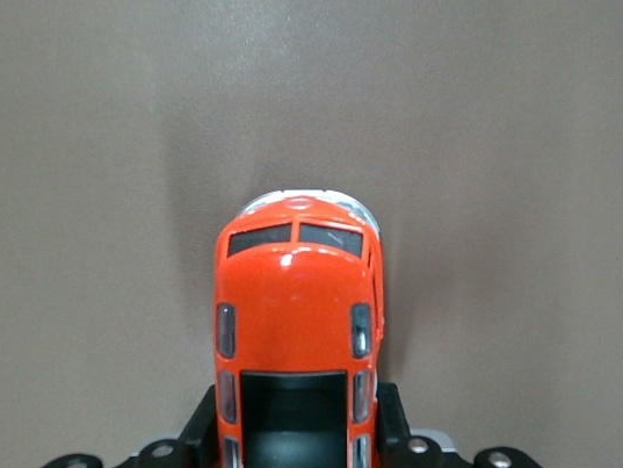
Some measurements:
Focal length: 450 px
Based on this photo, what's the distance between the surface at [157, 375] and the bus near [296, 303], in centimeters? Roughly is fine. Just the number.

8

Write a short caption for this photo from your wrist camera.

Toy vehicle over a plain surface

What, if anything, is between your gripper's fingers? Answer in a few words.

An orange toy vehicle

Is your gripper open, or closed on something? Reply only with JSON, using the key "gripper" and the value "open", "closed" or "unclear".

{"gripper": "closed"}

